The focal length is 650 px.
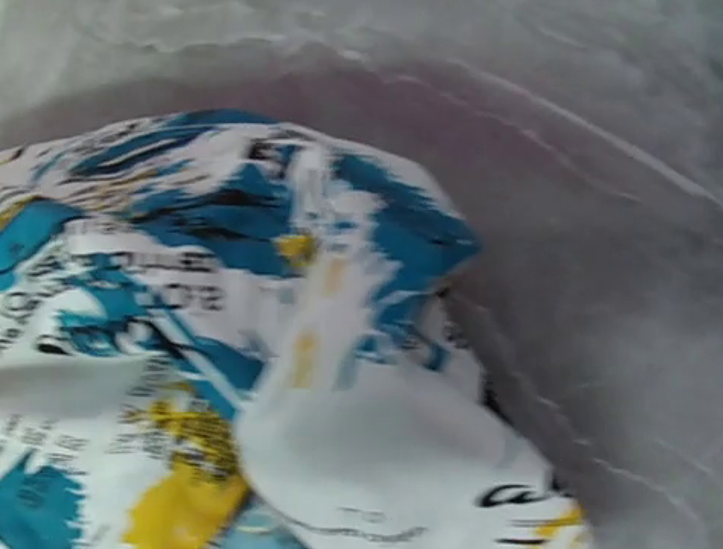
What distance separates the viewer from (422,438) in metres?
0.15

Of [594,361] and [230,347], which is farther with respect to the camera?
[594,361]

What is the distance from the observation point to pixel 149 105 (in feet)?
0.98

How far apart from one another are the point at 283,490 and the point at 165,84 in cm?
22.7

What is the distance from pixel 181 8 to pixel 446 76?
6.04 inches

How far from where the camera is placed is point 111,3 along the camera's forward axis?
1.084 ft

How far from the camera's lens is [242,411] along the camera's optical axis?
0.15m

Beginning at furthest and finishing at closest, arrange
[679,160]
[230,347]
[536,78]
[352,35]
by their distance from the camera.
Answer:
[352,35]
[536,78]
[679,160]
[230,347]

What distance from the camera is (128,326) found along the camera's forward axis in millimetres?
153

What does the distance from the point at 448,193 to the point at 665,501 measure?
0.14 m

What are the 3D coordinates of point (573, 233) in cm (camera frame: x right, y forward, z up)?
(8.0, 23.6, 1.7)

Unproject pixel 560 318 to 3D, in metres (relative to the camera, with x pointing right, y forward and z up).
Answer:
(0.073, 0.229, -0.015)

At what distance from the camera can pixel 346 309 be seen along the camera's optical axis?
0.498 ft

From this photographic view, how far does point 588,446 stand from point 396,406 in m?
0.10

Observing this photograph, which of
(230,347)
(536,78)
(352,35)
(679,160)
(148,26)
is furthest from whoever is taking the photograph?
(148,26)

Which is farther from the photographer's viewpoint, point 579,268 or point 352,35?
point 352,35

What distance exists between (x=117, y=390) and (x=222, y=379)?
44mm

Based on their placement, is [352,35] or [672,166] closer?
[672,166]

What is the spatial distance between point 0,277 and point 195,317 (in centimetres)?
6.3

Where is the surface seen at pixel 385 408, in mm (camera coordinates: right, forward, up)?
(6, 151, -32)

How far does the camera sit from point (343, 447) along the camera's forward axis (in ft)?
0.49

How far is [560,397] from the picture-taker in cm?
22.2

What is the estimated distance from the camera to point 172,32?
12.21 inches
